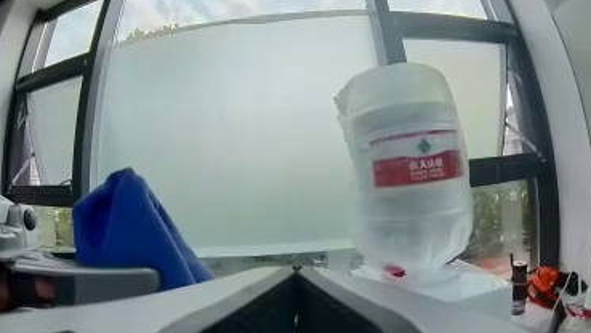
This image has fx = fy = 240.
The true width of the bottle at (398, 114) is 23.4 centimeters.
Out of the bottle at (398, 114) and the blue cloth, closest to the camera is the blue cloth.
